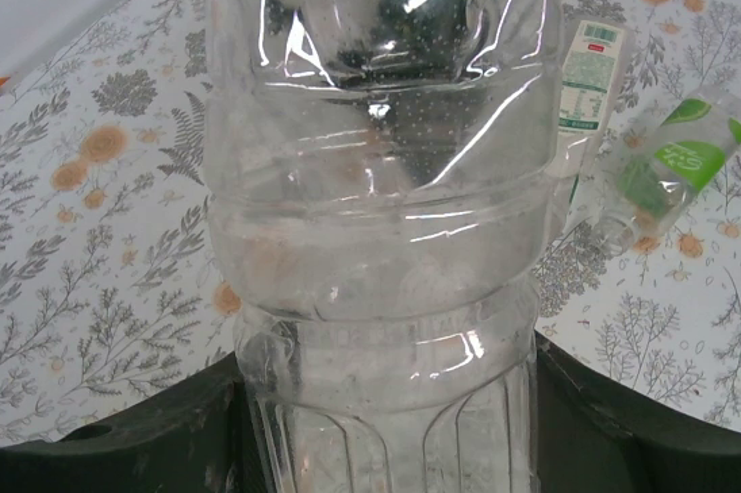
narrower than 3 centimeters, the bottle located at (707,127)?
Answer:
no
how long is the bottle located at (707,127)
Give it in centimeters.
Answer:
15.4 centimeters.
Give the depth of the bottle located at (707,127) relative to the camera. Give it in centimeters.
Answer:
Its depth is about 39.7 centimeters.
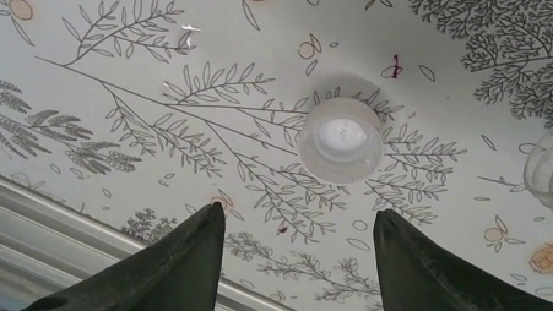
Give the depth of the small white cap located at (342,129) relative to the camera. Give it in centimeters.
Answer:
Its depth is about 17.3 centimeters.
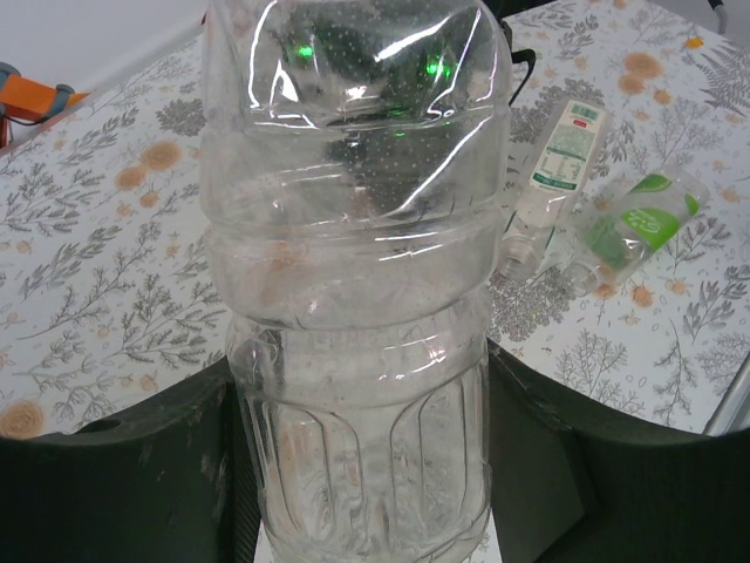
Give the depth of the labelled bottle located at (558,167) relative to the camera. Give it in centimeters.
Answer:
Its depth is about 42.6 centimeters.
